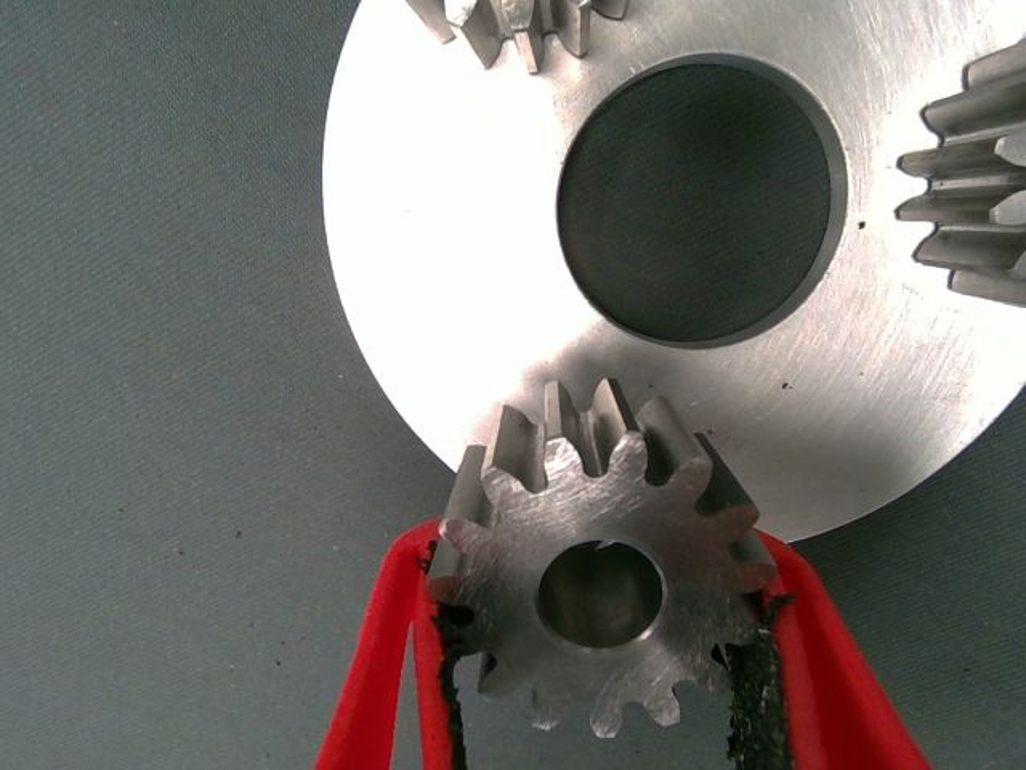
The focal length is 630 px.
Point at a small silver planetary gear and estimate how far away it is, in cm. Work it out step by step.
Position in the image: (597, 554)
Opposite edges: (493, 439), (685, 681)
Size in the image = sqrt((685 - 493)^2 + (681 - 439)^2) = 309 px
Actual size: about 3.9 cm
Distance from the camera = focal length * actual size / size in the image = 630 * 3.9 / 309 = 8.0 cm
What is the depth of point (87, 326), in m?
0.129
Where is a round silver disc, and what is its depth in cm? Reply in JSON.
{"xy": [465, 259], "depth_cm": 11.6}
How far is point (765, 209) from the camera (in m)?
0.115
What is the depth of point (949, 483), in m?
0.127
